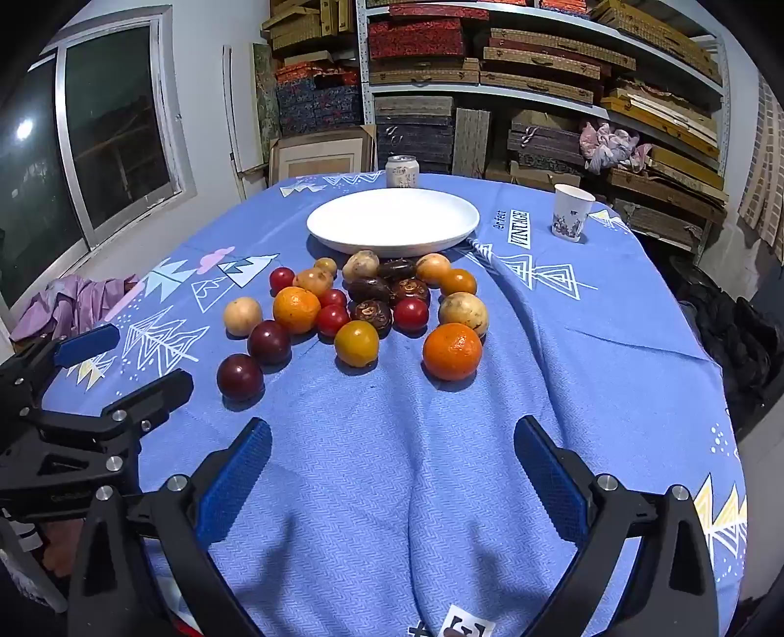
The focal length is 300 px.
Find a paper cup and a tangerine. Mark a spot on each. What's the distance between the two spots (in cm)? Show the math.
Paper cup: at (573, 202), depth: about 37.1 cm
Tangerine: at (453, 346), depth: about 21.8 cm
Offset across the image: about 31.3 cm
Depth offset = 37.1 - 21.8 = 15.3 cm
Distance = sqrt(offset across the image^2 + depth offset^2) = sqrt(31.3^2 + 15.3^2) = 34.8 cm
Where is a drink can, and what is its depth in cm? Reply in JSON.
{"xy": [401, 166], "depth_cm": 49.7}
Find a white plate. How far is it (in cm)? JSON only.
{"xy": [390, 222], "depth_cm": 46.0}
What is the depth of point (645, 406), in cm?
19.0
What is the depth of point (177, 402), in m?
0.12
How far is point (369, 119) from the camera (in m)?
1.25
